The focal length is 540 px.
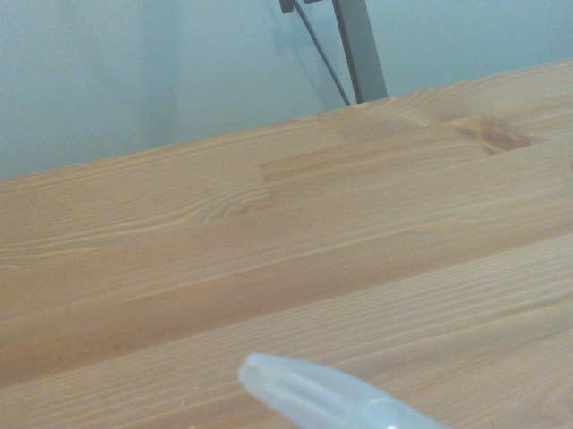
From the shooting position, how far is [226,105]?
742 mm

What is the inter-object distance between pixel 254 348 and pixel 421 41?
1.989ft

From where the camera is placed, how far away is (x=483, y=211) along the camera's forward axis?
36.6 cm

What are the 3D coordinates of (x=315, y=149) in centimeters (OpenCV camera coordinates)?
(2.4, -5.4, 40.9)

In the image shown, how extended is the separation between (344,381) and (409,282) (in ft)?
0.254

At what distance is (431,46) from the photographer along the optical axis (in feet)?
2.567

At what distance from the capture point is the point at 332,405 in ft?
0.914

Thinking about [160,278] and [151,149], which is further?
[151,149]

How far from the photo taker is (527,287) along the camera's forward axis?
326mm

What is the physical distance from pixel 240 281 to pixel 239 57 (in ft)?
1.437

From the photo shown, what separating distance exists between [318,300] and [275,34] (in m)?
0.461

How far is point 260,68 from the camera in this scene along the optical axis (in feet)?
2.347

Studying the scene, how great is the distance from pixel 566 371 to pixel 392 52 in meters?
0.575

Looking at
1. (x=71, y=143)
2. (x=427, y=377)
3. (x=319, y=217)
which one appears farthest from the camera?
(x=71, y=143)

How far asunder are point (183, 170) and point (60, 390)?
0.171m

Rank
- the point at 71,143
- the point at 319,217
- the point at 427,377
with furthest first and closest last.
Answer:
1. the point at 71,143
2. the point at 319,217
3. the point at 427,377

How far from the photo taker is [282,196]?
0.379 meters

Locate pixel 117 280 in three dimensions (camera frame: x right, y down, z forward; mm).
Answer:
(-103, 37, 337)

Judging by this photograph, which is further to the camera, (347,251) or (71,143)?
(71,143)

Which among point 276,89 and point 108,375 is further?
point 276,89

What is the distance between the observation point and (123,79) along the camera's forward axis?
67.0 cm

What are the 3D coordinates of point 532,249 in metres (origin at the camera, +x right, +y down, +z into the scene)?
(0.156, 0.018, 0.344)

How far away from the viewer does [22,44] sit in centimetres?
60.2
